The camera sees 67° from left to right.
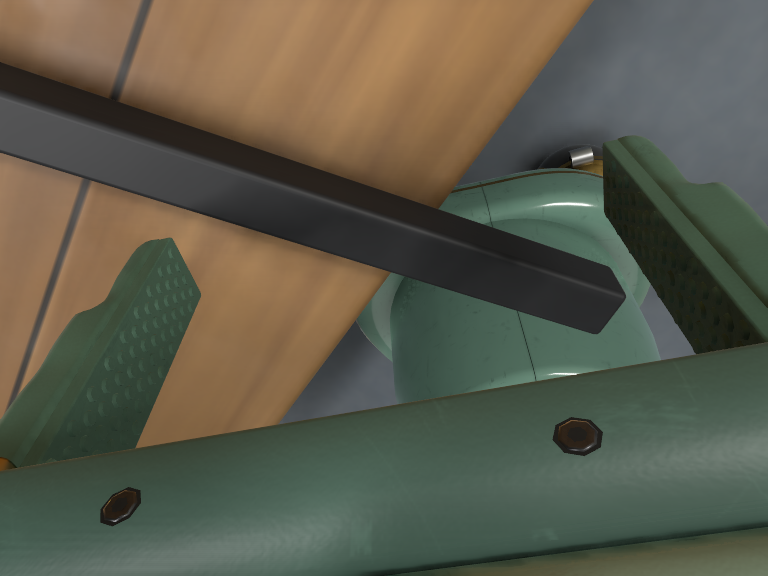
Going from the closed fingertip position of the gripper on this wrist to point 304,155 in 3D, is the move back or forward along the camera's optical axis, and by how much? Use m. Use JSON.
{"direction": "forward", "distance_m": 0.021}

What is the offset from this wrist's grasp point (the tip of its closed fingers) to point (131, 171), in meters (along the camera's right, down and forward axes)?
(-0.068, -0.015, 0.004)

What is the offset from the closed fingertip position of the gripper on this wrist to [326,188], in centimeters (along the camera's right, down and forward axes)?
(-1.7, -1.2, 1.3)

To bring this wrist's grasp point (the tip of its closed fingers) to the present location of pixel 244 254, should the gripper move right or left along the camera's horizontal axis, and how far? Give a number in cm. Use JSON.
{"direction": "left", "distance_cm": 4.7}

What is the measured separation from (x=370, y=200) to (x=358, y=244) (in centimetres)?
1.3

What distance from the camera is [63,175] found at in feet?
0.58

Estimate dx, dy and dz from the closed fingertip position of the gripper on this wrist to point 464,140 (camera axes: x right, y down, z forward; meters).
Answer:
(0.023, -0.027, 0.018)

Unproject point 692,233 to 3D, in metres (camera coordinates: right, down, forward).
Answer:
(0.054, -0.010, 0.102)

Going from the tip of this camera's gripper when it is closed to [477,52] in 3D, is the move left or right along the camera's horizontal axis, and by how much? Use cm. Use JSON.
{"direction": "right", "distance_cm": 2.5}

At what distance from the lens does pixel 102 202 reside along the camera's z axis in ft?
0.59

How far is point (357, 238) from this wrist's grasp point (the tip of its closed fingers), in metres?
0.02

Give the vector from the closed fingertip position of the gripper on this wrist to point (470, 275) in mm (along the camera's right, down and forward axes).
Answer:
(26, 13, 24)

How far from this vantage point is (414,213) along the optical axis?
0.567 feet

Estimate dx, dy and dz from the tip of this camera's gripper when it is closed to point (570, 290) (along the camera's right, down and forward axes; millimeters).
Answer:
(58, 17, 28)

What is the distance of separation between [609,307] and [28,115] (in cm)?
17.3

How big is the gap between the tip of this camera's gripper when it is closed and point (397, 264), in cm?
2.4

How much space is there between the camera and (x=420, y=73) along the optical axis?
159mm

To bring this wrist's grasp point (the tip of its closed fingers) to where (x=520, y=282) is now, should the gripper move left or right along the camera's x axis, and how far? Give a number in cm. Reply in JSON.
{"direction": "right", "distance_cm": 4.2}

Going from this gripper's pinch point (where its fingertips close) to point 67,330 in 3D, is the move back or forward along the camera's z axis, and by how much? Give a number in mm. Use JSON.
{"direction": "back", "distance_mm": 27}

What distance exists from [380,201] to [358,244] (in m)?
0.01
